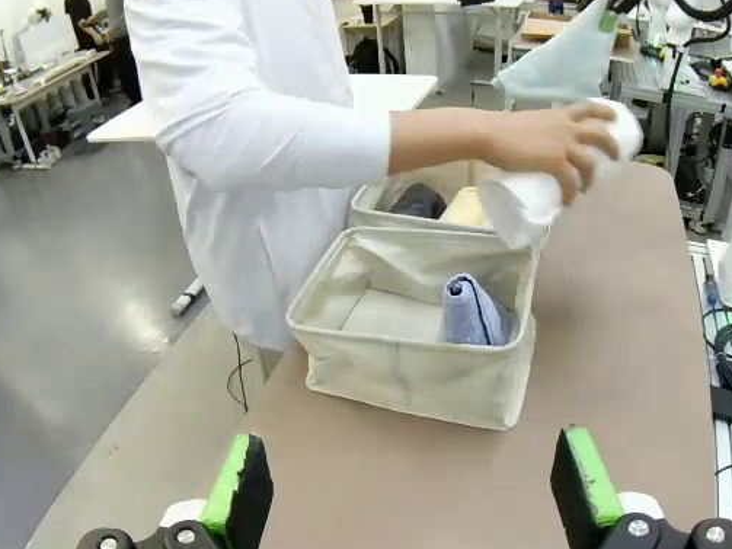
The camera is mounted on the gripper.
[request] When you look at this picture and think about how far things are from the camera, which would you say is nearer, the point at <384, 350> or the point at <729, 259>?
[reply] the point at <384, 350>
[request] I need to know which is nearer the camera, the point at <121, 449> or the point at <559, 328>.
[reply] the point at <559, 328>
[request] Farther one, the point at <460, 143> or the point at <416, 201>?
[reply] the point at <416, 201>
[request] From this vantage point, how far off is the point at <539, 444>?
[reply] 578 mm
[request] The point at <384, 350> to the point at <460, 143>, how far?
[reply] 237 mm
[request] Measure the point at <539, 444> to the point at <729, 259>, straight line.
[reply] 708 mm
